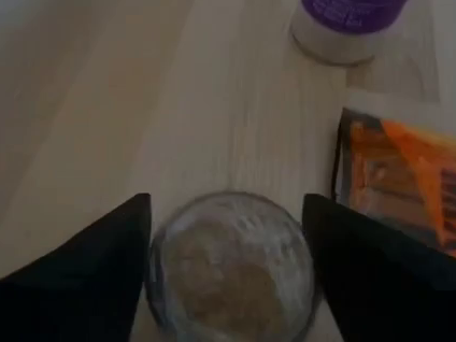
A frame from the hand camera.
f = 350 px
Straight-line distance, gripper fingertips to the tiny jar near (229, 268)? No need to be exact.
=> 1 in.
